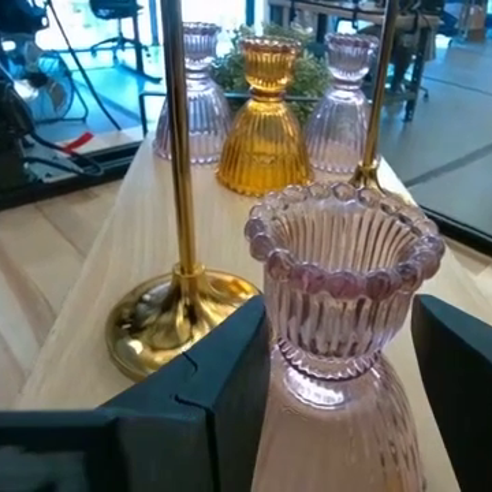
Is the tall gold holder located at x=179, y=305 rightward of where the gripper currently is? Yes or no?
no

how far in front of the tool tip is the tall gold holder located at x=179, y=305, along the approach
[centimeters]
The tall gold holder located at x=179, y=305: 5.4 centimetres.

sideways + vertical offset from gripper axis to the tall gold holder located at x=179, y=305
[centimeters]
It's 6.0 centimetres to the left and 2.6 centimetres down in the gripper's frame.

